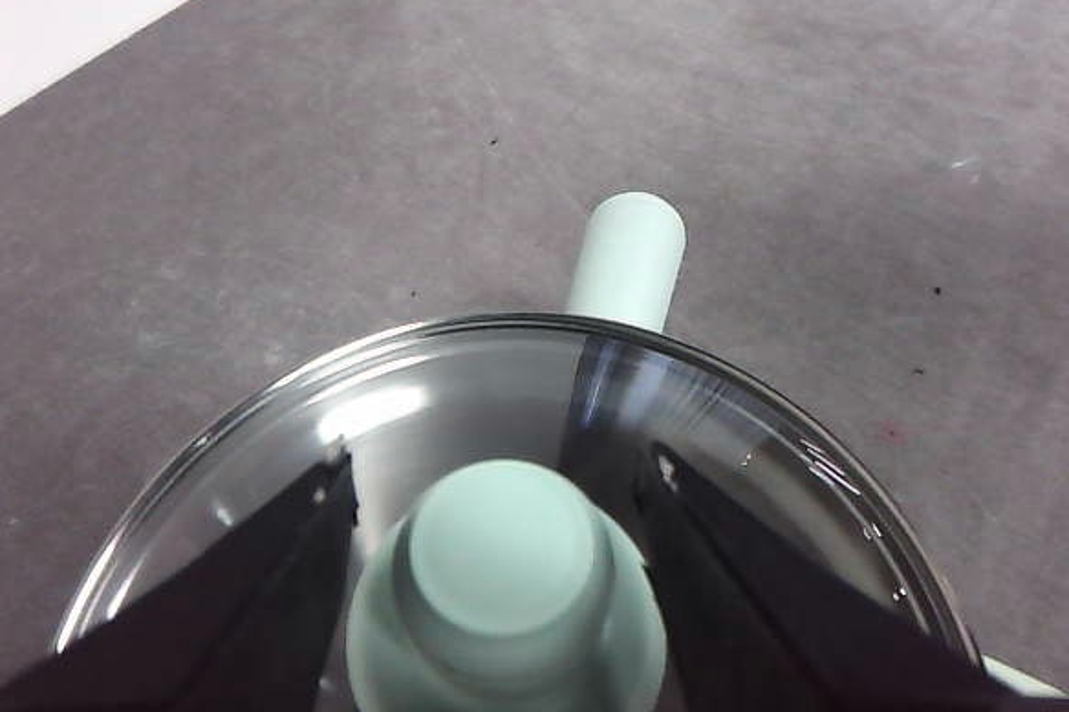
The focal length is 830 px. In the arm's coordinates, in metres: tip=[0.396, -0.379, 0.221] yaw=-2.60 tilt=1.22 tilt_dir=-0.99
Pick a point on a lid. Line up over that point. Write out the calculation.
Lid: pixel (566, 392)
Spot straight below the gripper: (503, 473)
Gap right in the image ≈ 0.011 m
Gap up in the image ≈ 0.057 m
Image right, in the arm's axes = (cos(yaw), sin(yaw)) = (cos(-2.60), sin(-2.60)) = (-0.857, -0.516)
Image up, in the arm's axes = (-sin(yaw), cos(yaw)) = (0.516, -0.857)
Move = gap right × image right + gap up × image up = 0.011 × (-0.857, -0.516) + 0.057 × (0.516, -0.857) = (0.020, -0.055) m
Target = tip + move = (0.396, -0.379) + (0.020, -0.055) = (0.416, -0.434) m
Distance to move = √(0.020² + (-0.055)²) = 0.059 m
Lined up already (within 0.02 m)? 0.059 ≥ 0.02, so no
